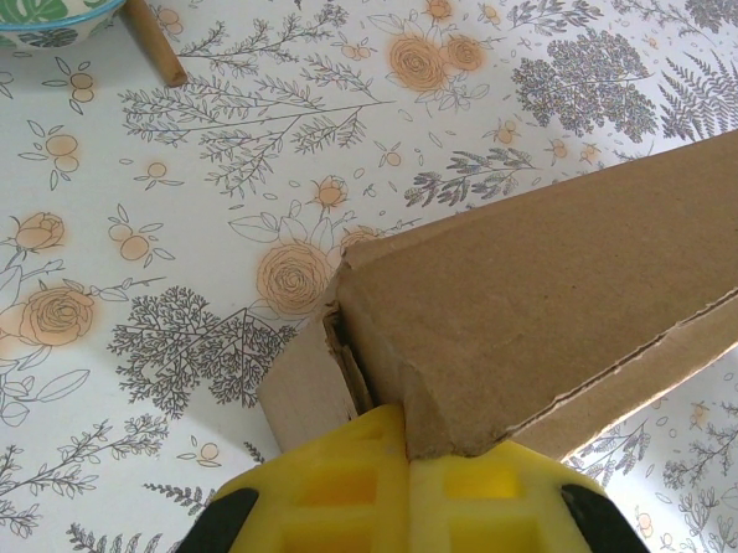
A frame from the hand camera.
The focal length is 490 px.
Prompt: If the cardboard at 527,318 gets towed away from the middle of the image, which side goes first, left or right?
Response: right

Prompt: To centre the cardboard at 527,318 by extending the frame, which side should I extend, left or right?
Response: right

